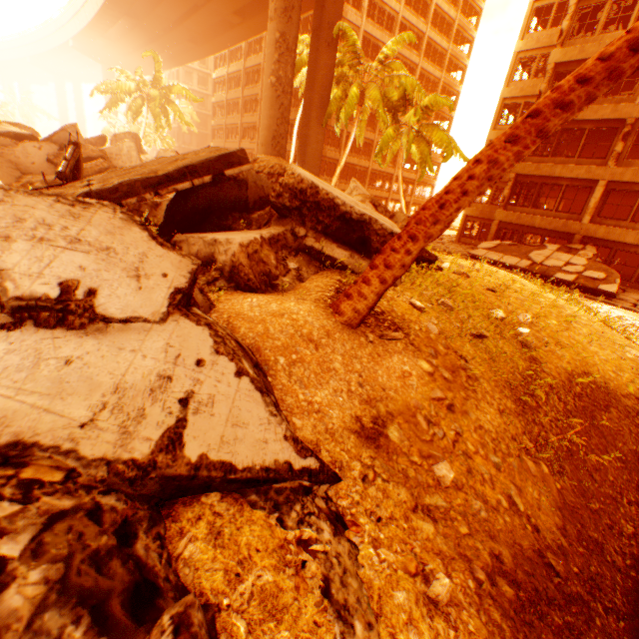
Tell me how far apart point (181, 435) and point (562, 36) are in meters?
27.9

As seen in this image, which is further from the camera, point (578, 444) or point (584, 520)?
point (578, 444)

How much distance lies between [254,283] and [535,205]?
28.1 meters

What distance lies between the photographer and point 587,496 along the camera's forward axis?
5.50 meters

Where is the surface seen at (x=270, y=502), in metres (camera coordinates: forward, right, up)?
(2.18, -0.34, -1.25)

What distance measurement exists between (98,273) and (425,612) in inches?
132

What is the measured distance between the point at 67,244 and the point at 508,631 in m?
4.55

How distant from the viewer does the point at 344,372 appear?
390 cm

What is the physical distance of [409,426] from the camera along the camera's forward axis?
150 inches

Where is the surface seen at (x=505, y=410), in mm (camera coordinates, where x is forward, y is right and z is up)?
(5293, 3085, -1513)

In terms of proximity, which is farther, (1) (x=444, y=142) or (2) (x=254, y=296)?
(1) (x=444, y=142)

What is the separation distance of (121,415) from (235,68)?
5305 centimetres

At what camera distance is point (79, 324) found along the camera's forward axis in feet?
7.21

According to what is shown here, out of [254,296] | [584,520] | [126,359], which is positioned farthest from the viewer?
[584,520]

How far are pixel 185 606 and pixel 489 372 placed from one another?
5.65 m

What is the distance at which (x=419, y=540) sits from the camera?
2.70 meters

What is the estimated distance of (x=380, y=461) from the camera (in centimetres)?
318

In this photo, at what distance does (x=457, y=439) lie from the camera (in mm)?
4129

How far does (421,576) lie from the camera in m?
2.39

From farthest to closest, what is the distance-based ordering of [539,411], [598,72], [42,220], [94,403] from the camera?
1. [539,411]
2. [598,72]
3. [42,220]
4. [94,403]

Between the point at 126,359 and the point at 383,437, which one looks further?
the point at 383,437

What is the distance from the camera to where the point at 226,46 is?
36.2 metres

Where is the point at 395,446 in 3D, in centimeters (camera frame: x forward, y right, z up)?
(343, 82, -136)
